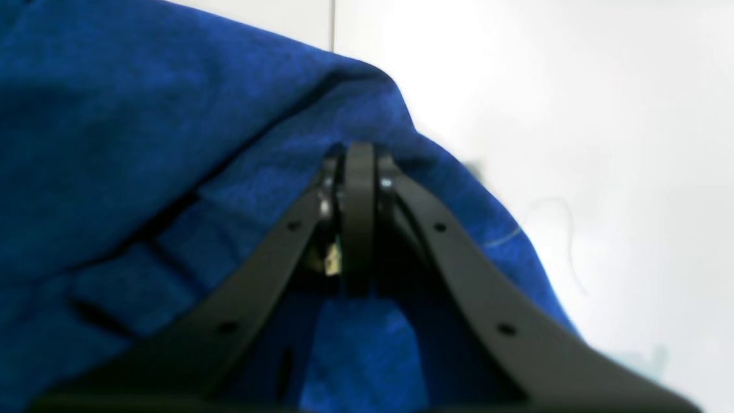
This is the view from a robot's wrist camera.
I'd like to know which is nearer the camera: the spot at [420, 215] or the spot at [178, 268]. Tell me briefly.
Answer:
The spot at [420, 215] sits closer.
I'd like to know which is nearer the camera: the spot at [344, 200] or the spot at [292, 129]. Tell me briefly.
Answer:
The spot at [344, 200] sits closer.
What distance is the spot at [123, 32] from the camera at? Tell me briefly.
Answer:
Estimated at 119 mm.
What's the as-the-crow-flies distance from the spot at [536, 229] to the spot at [689, 186]? Tell me briefly.
Answer:
My estimate is 48 mm.
How far is the spot at [536, 229] from me, looking through this camera? Tell me briefly.
Answer:
Close to 121 mm.
Where along the depth axis is the spot at [689, 186], counting from the camera? Tell me briefly.
Answer:
Roughly 113 mm.
Estimate the distance that separates the spot at [292, 129] and the spot at [344, 200]. Tell me briefly.
Answer:
Roughly 40 mm.
